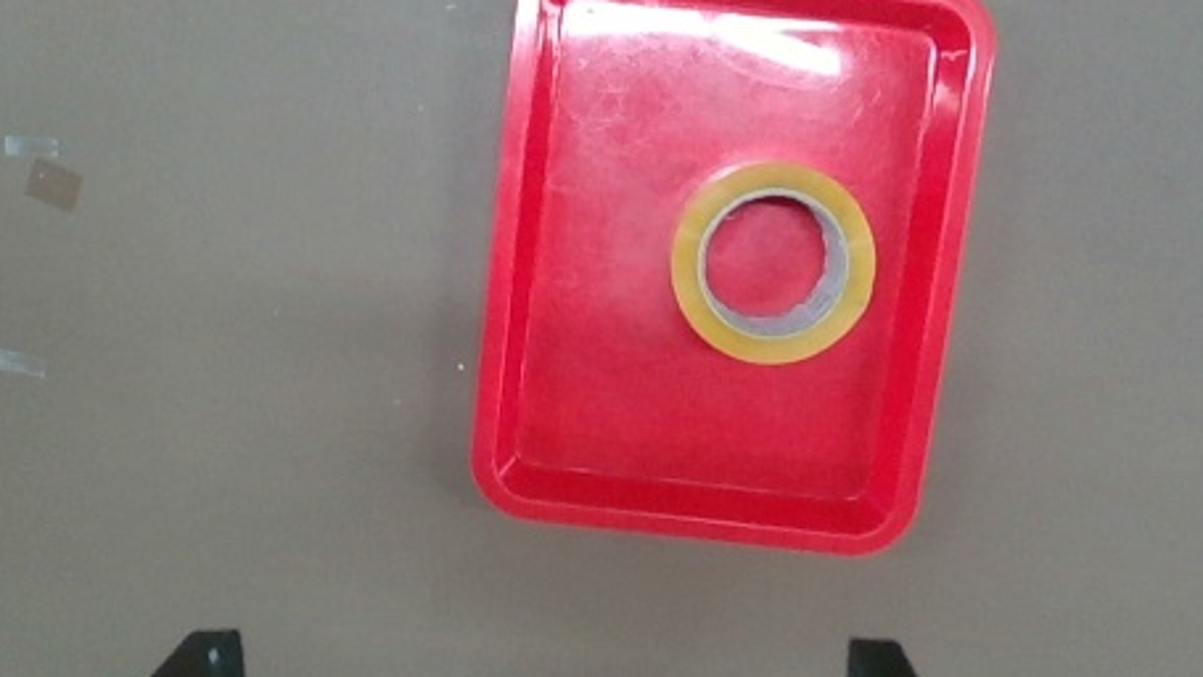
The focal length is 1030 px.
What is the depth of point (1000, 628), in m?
0.644
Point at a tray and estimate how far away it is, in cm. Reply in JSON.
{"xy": [617, 181], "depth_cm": 60.2}
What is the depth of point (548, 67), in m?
0.580
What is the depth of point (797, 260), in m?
0.609
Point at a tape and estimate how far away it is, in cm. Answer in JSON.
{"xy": [688, 268], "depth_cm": 56.5}
